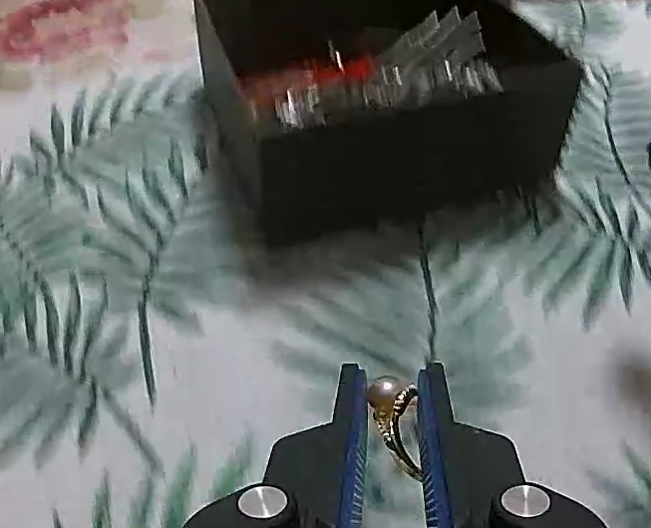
- camera-to-black box seen at x=394, y=141 distance (cm): 19.8
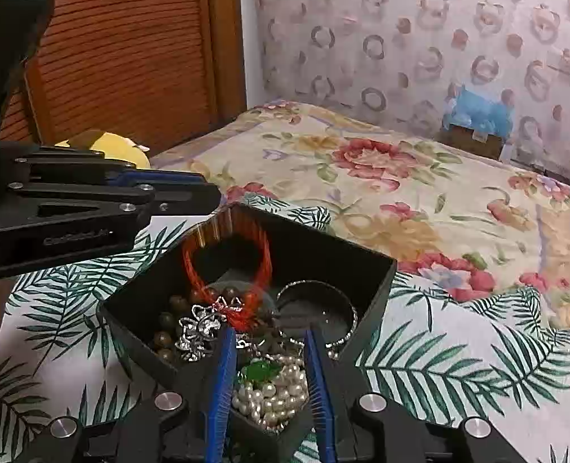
- camera-to-green stone seen at x=258, y=370 distance (cm): 18.0
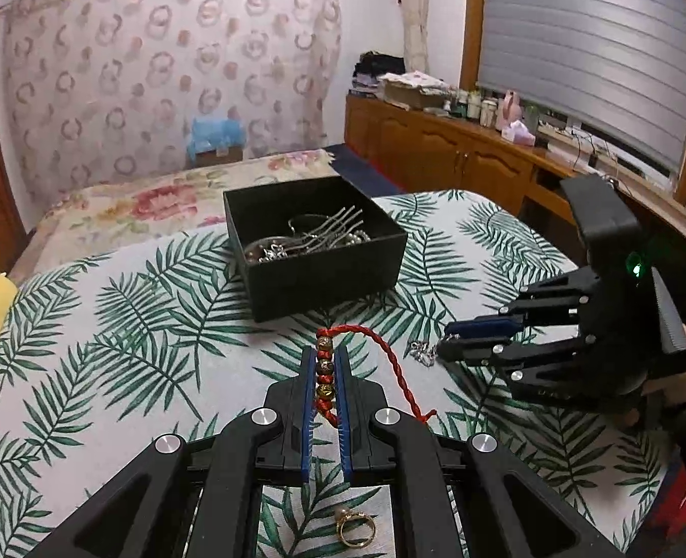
- camera-to-black box seen at x=326, y=283 distance (cm): 23.3
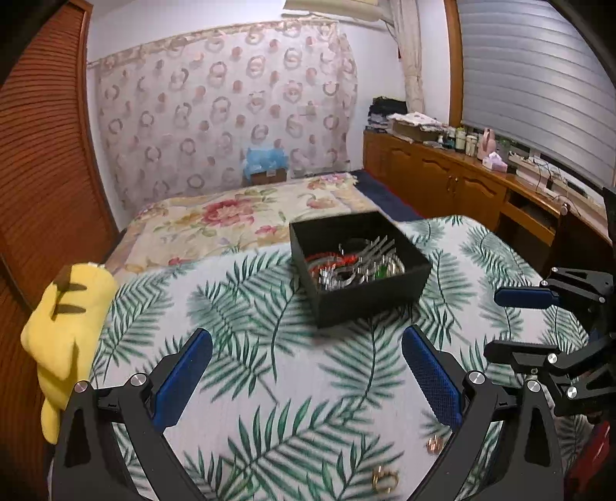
- camera-to-surface at x=309, y=278 distance (cm): 22.6
